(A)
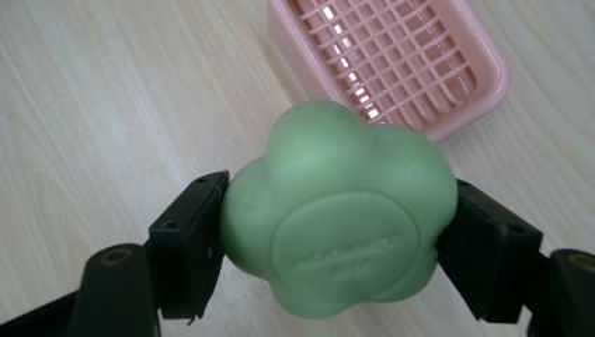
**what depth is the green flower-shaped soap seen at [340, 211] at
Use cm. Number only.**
7.0

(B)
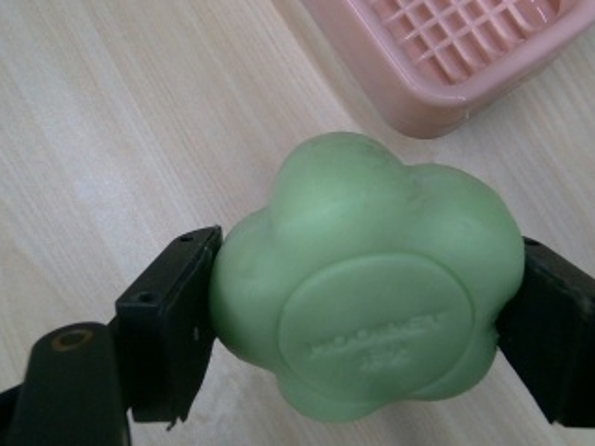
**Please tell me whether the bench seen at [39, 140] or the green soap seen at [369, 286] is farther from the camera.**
bench

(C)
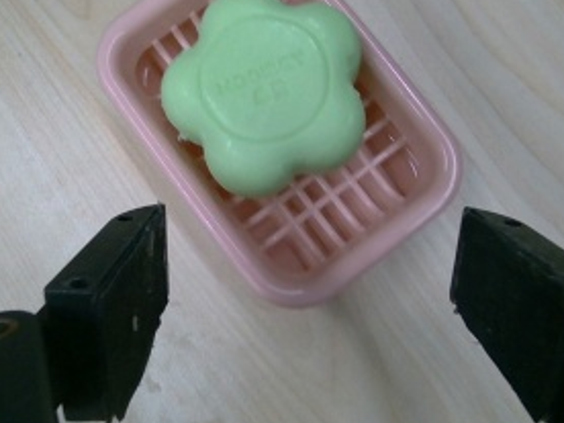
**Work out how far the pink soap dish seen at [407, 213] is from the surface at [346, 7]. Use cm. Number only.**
7.3

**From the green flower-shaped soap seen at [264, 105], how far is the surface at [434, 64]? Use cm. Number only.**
9.1

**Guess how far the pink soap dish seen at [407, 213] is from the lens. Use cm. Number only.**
14.7

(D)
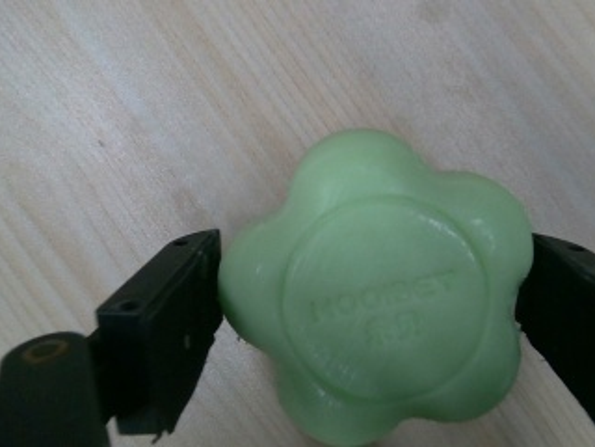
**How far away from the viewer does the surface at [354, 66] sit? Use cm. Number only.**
10.5

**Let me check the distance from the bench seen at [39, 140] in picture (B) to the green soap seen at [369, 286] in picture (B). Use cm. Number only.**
16.5

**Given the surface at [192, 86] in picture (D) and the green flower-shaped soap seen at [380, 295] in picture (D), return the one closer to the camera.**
green flower-shaped soap seen at [380, 295] in picture (D)

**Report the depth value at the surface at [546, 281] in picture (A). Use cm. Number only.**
6.3

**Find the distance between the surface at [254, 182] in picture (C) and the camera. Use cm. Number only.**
13.2

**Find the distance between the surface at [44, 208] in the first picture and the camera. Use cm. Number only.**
17.6

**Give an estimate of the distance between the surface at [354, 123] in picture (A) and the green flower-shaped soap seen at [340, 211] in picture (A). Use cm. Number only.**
2.1

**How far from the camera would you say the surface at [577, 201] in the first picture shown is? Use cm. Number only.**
17.4

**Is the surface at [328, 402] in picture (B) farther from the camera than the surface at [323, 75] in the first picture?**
no

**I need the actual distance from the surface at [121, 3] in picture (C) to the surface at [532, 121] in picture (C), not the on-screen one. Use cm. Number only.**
17.8

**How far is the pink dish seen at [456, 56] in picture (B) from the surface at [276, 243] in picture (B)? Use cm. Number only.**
13.0

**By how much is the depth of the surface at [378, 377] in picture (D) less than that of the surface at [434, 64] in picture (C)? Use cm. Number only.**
10.8

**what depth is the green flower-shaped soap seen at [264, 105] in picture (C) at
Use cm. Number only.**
12.9

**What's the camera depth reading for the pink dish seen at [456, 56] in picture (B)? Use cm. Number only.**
15.9

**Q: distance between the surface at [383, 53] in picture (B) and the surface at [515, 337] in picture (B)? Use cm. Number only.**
10.0

